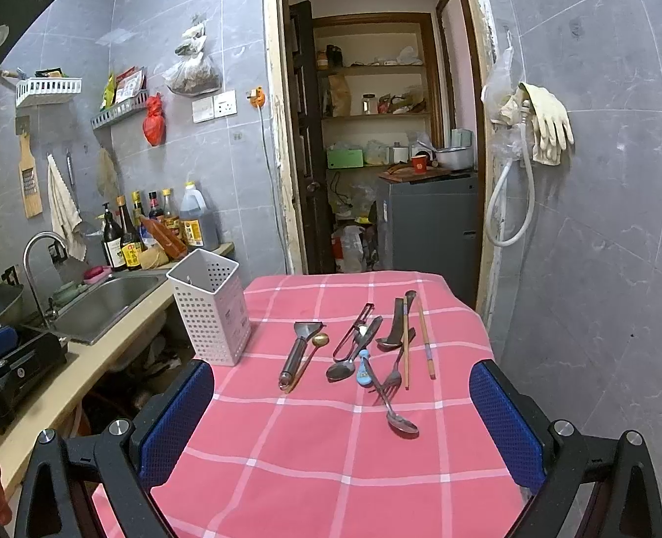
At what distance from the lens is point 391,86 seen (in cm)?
194.8

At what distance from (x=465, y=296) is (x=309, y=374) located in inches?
49.51

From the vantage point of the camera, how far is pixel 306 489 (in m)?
0.241

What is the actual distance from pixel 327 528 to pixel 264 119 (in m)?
1.031

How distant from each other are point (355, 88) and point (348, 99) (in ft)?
0.348

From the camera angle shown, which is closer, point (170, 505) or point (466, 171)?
point (170, 505)

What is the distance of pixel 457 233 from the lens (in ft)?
4.394

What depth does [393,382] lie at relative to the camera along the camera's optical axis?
0.374 metres

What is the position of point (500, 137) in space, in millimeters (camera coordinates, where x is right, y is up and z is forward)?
(524, 414, 772)

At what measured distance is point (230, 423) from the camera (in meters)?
0.336

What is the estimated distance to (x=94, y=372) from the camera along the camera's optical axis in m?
0.423

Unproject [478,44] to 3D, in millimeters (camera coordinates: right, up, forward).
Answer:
(492, 771, 728)

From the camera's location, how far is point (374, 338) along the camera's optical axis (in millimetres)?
495

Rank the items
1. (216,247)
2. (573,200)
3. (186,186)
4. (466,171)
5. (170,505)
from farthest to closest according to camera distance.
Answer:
(466,171) → (216,247) → (186,186) → (573,200) → (170,505)

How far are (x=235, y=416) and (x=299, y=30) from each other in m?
1.915

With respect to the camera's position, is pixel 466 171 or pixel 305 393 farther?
pixel 466 171

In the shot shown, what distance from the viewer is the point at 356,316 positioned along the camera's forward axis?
1.816 ft

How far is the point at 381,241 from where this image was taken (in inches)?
67.39

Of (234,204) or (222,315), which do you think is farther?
(234,204)

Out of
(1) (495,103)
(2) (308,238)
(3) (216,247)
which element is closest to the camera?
(1) (495,103)

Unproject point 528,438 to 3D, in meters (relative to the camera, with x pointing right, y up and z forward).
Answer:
(0.053, -0.045, 0.059)

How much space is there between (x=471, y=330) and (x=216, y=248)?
0.878 m

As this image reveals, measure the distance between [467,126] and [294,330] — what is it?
5.217 ft
